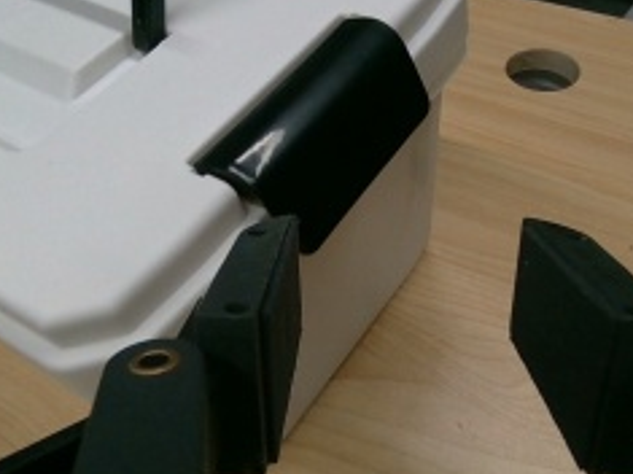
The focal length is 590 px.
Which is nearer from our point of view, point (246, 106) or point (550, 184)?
point (246, 106)

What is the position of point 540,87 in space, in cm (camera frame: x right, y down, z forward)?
(15.4, -10.3, 39.2)

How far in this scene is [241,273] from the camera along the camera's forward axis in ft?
0.281

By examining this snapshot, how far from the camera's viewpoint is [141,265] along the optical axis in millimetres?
134

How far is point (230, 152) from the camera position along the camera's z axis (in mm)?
150

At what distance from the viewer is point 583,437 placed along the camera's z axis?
78 mm

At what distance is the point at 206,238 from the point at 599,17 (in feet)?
1.307

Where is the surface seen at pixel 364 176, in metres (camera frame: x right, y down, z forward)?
(0.014, -0.017, 0.168)

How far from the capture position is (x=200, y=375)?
0.068 m

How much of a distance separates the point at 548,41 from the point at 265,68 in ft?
1.034

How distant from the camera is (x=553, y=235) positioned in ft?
0.306

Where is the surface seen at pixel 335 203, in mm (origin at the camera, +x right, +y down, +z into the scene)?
(6, -9, 161)

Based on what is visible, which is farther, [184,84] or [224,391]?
[184,84]

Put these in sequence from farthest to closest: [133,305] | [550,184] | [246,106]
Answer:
1. [550,184]
2. [246,106]
3. [133,305]

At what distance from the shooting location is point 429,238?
0.296 metres

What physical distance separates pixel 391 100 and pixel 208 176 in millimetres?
59

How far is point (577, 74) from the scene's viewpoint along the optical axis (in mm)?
385

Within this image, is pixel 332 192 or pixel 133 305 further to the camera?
pixel 332 192

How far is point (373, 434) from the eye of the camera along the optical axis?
24.8 centimetres

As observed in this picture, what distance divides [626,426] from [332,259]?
14.5 centimetres

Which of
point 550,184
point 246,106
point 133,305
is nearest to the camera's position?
point 133,305

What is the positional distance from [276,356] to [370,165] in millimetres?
98
